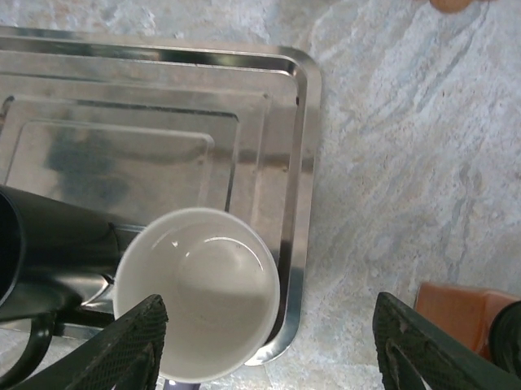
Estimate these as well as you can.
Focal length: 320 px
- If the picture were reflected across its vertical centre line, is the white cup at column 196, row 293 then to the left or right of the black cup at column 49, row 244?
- left
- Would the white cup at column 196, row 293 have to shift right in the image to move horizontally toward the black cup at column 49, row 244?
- no
